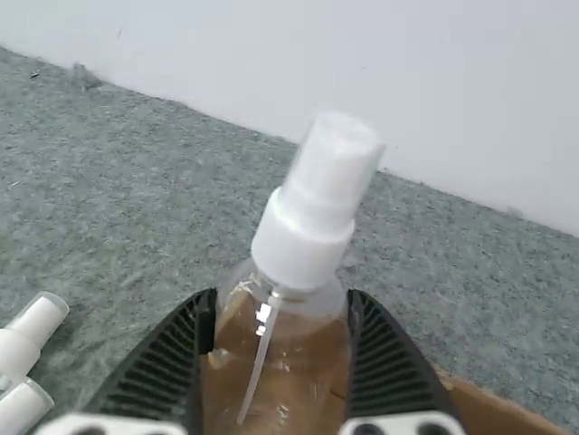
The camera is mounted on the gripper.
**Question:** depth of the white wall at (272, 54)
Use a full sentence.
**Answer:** Looking through the camera, the white wall at (272, 54) is about 353 mm away.

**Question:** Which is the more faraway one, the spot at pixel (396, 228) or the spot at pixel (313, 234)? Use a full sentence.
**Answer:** For the spot at pixel (396, 228) versus the spot at pixel (313, 234), the deeper object is the spot at pixel (396, 228).

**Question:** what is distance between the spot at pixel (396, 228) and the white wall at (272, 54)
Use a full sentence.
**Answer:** The actual distance between the spot at pixel (396, 228) and the white wall at (272, 54) is close to 182 mm.

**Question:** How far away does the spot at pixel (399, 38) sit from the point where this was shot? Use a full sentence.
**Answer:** The distance between the lens and the spot at pixel (399, 38) is 306 mm.

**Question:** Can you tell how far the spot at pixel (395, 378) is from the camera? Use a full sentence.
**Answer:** From the viewpoint of this photo, the spot at pixel (395, 378) is 90 mm away.

